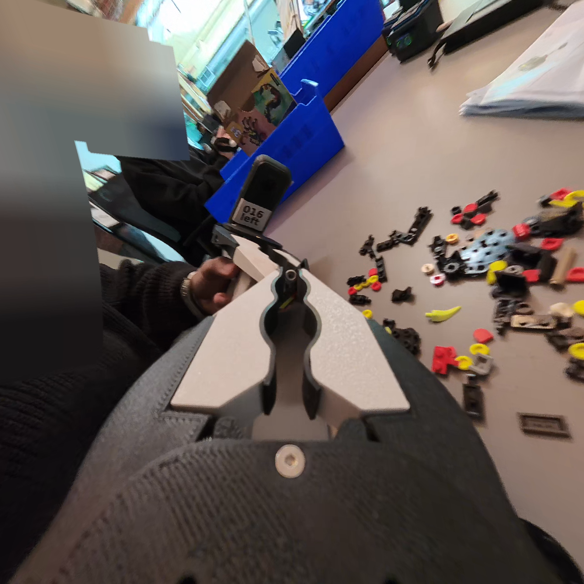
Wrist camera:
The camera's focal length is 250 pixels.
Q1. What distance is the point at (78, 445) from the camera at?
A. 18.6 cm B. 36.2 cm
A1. A

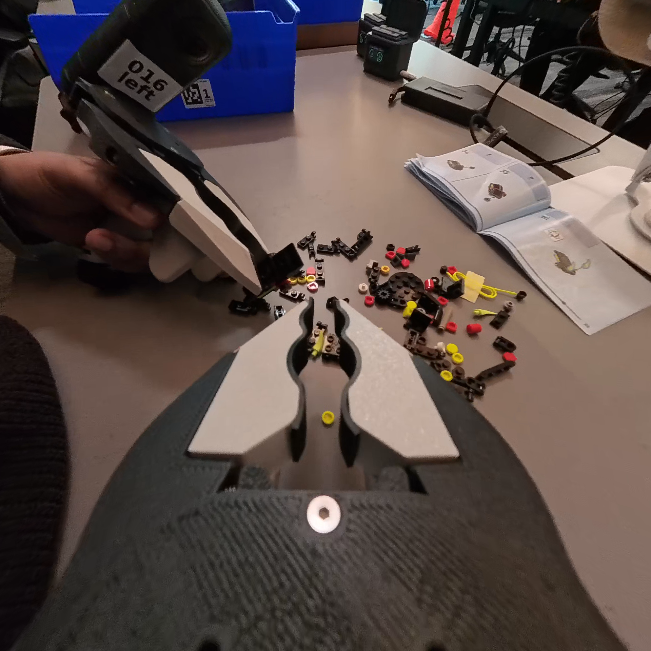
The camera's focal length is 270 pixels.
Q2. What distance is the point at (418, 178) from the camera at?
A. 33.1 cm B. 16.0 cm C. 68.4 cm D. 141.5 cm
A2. A

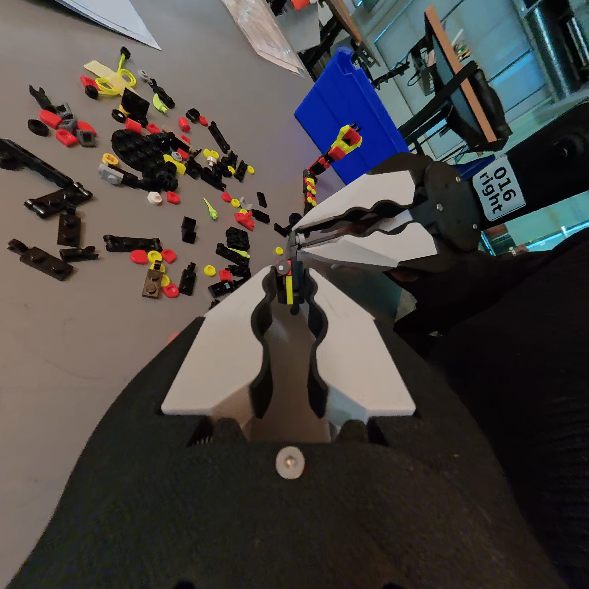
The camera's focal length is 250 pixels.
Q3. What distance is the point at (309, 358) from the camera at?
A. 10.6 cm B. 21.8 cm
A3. B

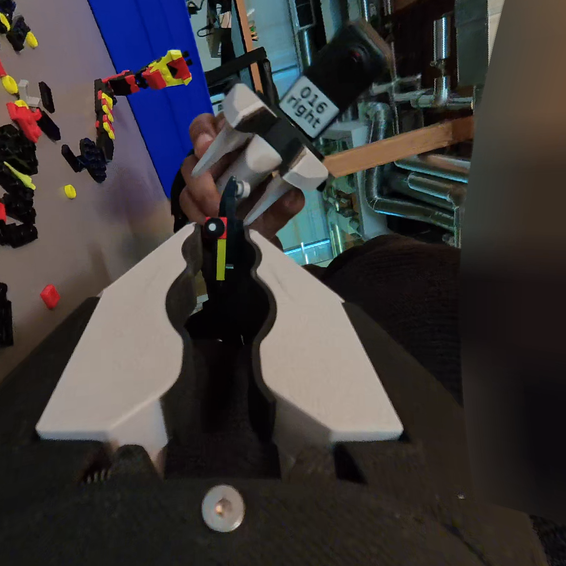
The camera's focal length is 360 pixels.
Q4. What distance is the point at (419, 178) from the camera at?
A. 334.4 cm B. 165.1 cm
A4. A

